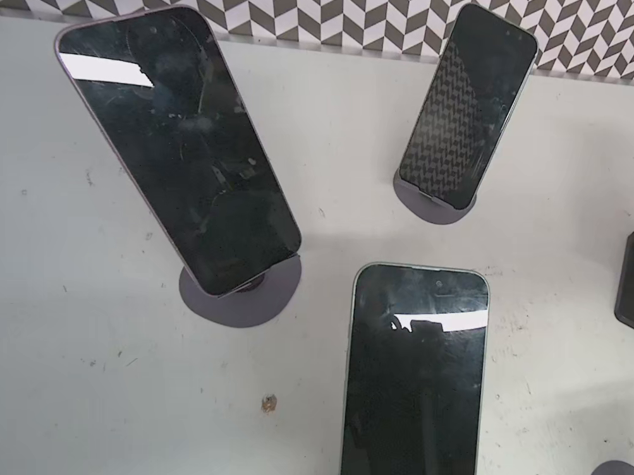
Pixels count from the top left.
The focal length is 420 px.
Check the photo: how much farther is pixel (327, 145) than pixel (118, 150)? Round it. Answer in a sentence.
The gap is 7 inches.
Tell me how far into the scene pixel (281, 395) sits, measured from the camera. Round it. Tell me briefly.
Estimated at 13 inches.
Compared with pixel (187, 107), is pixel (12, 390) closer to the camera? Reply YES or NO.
NO.
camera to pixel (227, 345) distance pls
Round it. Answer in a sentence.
It's about 14 inches away.
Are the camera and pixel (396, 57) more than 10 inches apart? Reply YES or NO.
YES.
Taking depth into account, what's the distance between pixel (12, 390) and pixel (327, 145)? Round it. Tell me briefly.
Roughly 12 inches in a straight line.
